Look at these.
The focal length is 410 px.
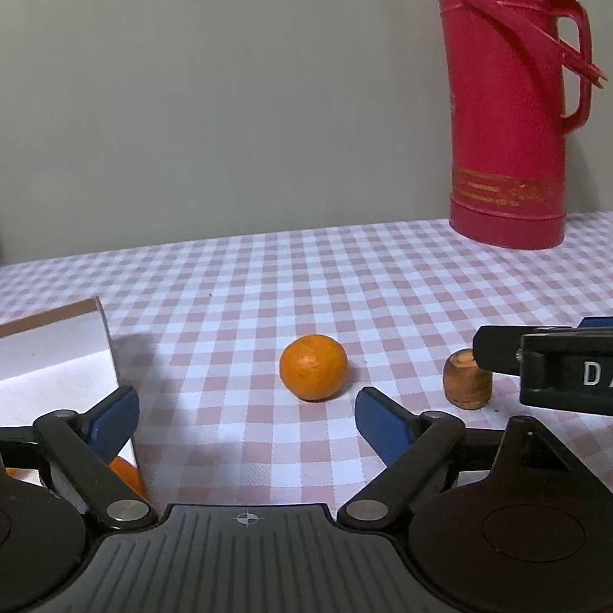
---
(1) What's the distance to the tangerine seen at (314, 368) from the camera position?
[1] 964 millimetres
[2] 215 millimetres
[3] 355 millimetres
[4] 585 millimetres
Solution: 2
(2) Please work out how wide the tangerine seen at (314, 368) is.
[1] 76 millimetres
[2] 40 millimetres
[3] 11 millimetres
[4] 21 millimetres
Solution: 2
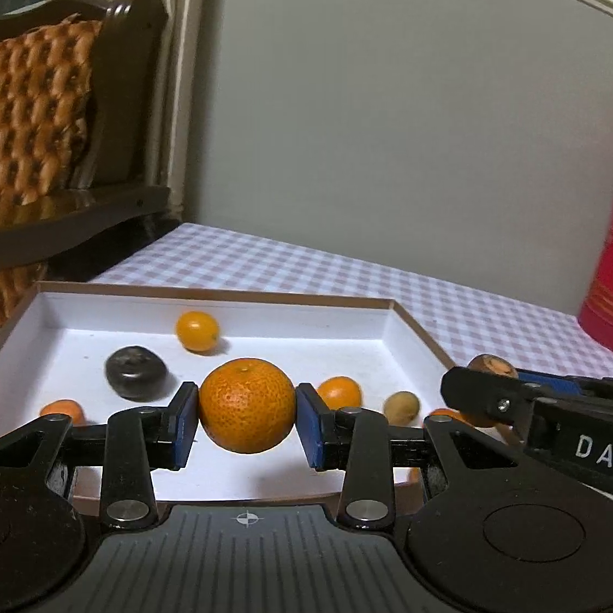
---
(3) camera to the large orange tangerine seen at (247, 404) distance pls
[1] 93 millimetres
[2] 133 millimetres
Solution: 2
